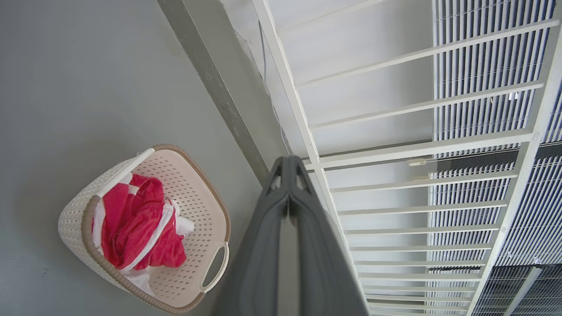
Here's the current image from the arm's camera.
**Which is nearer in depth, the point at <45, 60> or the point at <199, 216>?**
the point at <45, 60>

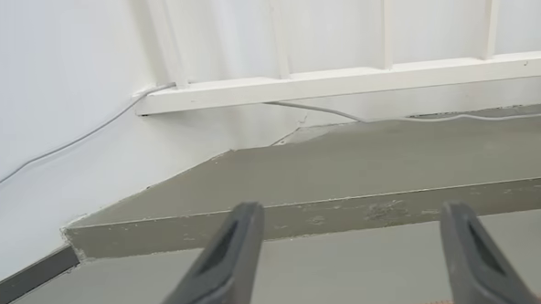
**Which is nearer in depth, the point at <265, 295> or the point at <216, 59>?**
the point at <265, 295>

